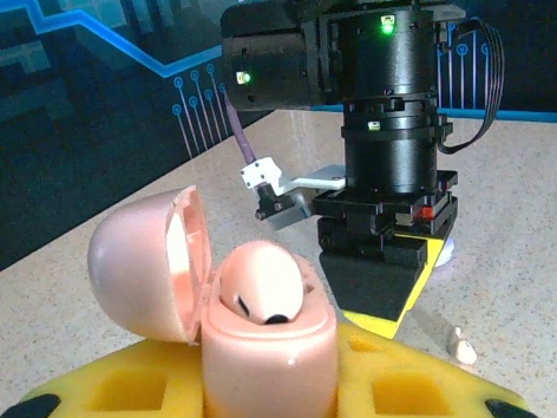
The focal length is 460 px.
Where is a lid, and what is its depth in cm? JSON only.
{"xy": [150, 254], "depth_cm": 6.2}
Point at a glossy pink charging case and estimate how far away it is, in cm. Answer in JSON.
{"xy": [270, 376], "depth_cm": 5.8}
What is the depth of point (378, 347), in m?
0.073
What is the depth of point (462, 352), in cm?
31.5
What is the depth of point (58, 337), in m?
0.420
